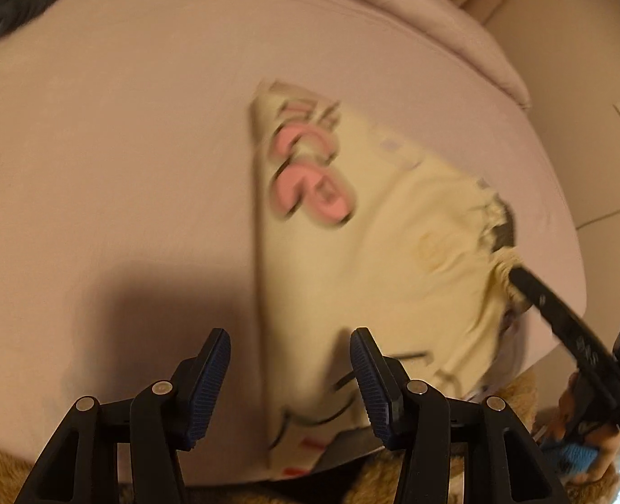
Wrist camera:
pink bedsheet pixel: (92, 155)
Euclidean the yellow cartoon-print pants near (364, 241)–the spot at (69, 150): 189 millimeters
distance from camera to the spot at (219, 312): 128 millimeters
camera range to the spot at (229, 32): 206 millimeters
